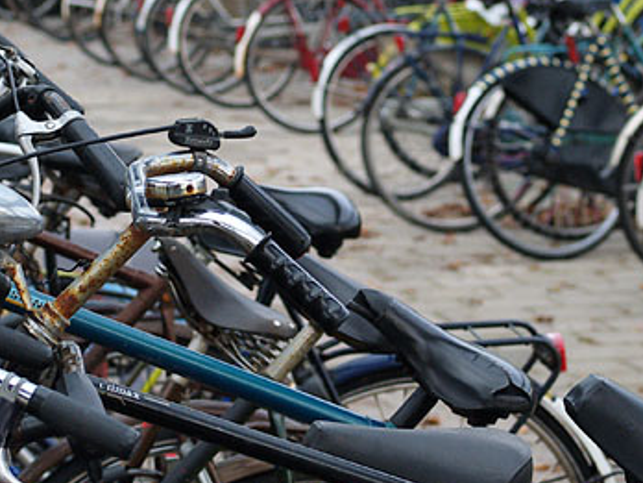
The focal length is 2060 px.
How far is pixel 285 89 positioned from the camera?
1234 centimetres

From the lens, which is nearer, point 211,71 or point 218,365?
point 218,365

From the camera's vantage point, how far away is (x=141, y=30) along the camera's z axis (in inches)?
528

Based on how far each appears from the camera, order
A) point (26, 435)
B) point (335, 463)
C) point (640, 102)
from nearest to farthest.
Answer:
point (335, 463) < point (26, 435) < point (640, 102)

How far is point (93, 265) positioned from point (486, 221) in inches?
230

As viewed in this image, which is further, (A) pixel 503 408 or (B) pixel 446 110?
(B) pixel 446 110

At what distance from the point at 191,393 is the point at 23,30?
13.7 m

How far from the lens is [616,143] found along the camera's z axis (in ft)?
26.7

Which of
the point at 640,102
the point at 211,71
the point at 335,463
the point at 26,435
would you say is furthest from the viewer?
the point at 211,71

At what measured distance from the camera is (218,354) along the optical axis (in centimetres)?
363

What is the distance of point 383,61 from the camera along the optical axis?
31.3 feet

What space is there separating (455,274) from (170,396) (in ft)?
14.0

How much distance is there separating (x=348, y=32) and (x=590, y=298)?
4.18 metres

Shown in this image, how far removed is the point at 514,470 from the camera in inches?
102

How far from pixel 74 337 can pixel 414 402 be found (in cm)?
60

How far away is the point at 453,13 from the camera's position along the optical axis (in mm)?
9615

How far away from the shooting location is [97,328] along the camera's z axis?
3.00 m

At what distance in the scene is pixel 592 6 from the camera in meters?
8.56

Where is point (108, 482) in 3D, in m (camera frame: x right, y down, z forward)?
(-0.37, 0.42, 3.58)

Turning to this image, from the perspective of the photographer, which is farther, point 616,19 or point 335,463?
point 616,19

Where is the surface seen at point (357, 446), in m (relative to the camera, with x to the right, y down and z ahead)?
(0.05, 0.26, 2.58)

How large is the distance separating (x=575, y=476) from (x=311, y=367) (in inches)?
22.6

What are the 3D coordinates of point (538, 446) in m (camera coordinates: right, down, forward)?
(0.57, 0.54, 5.41)
